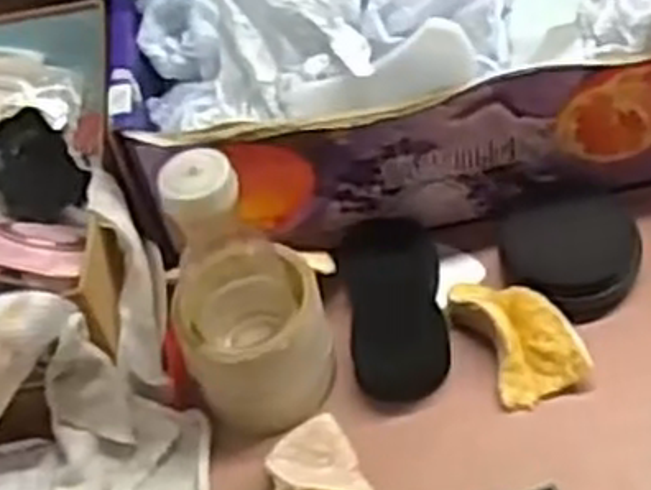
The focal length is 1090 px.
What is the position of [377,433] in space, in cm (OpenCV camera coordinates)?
(3.3, 11.5, 68.4)

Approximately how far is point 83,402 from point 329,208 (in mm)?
195

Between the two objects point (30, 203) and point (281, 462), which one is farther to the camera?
point (30, 203)

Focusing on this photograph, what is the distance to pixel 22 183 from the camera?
81.0cm

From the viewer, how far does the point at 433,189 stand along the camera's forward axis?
2.429ft

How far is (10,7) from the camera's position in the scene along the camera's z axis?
88.2 cm

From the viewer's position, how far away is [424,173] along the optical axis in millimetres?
721

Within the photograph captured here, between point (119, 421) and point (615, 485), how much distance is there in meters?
0.294

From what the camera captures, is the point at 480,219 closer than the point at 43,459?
No

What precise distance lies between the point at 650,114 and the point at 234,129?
27.6 cm

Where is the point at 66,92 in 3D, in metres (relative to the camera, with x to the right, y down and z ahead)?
(-0.198, -0.118, 0.857)

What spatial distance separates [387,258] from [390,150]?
0.072 meters

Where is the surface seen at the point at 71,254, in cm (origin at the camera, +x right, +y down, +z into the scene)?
(-15.1, 0.4, 67.7)

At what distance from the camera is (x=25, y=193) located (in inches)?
31.80

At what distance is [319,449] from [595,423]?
16.5 centimetres

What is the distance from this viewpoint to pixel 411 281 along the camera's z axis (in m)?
0.707

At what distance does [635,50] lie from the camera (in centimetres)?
67.4

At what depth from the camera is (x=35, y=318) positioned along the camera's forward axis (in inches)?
25.44

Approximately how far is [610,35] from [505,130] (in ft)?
0.319

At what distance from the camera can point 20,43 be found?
34.30 inches
